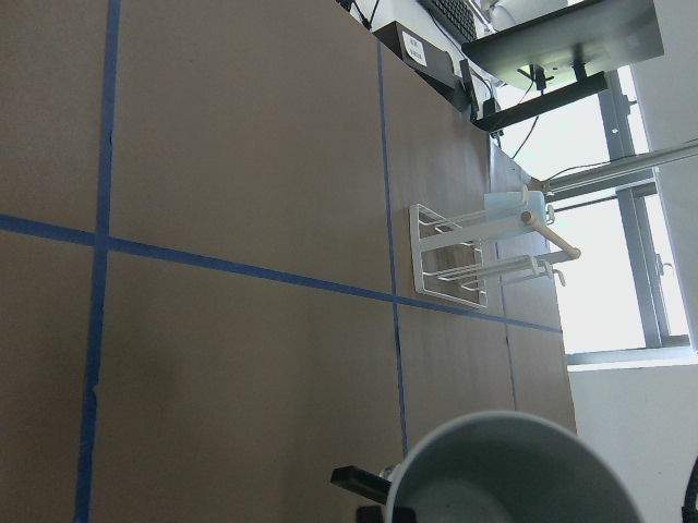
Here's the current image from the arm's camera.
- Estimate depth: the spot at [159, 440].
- 370 mm
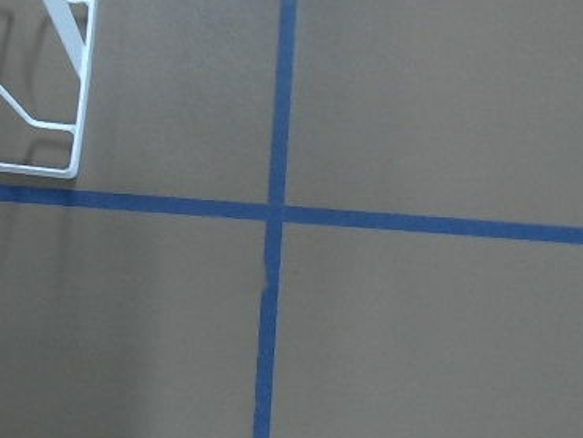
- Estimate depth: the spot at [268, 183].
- 431 mm
